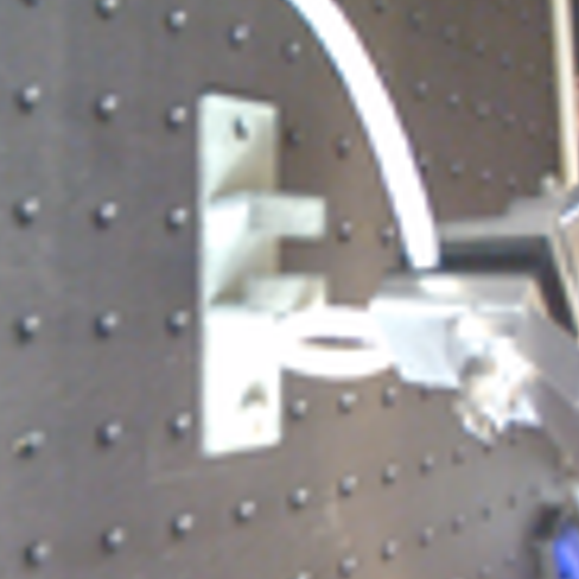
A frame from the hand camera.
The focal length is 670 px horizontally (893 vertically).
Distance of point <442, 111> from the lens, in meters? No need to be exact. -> 0.30m
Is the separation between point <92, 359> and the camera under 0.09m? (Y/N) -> N
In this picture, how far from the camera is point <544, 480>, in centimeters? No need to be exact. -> 36cm
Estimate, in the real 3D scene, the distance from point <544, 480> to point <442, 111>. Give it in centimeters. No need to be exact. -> 17cm
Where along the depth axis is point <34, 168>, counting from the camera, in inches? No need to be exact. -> 7in
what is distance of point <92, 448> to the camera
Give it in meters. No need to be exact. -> 0.19m
